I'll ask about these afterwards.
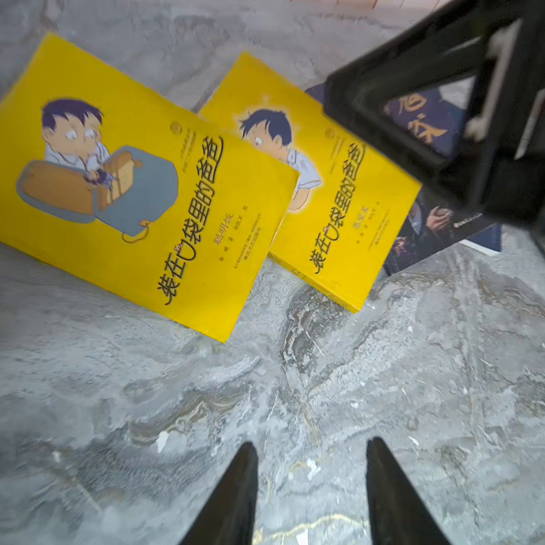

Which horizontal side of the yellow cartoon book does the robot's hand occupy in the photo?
right
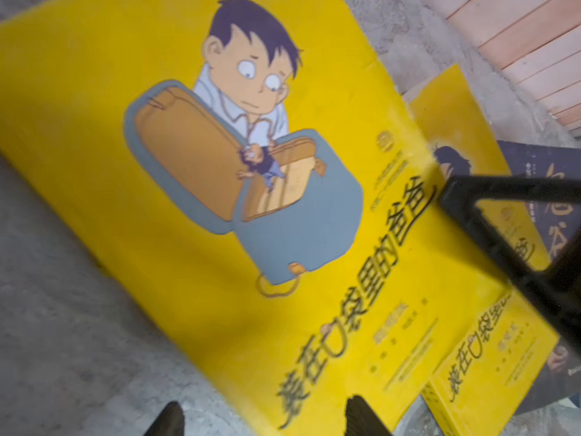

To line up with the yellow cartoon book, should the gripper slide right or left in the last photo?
left
